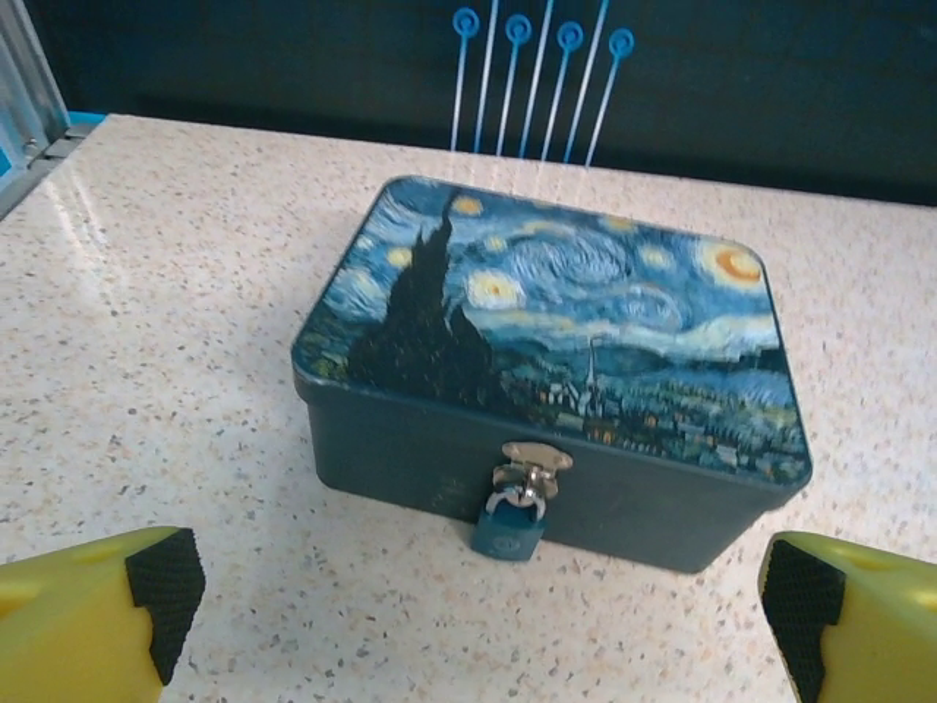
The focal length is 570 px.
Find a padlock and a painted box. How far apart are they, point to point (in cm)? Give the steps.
Padlock: at (508, 530), depth ≈ 21.0 cm
Painted box: at (479, 321), depth ≈ 20.8 cm
Gap in the image plane ≈ 7.8 cm
Depth gap = 21.0 - 20.8 = 0.2 cm
Total distance = sqrt(gap in the image plane^2 + depth gap^2) = sqrt(7.8^2 + 0.2^2) = 7.8 cm
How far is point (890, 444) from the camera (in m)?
0.288
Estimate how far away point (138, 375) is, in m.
0.265
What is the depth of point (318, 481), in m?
0.239
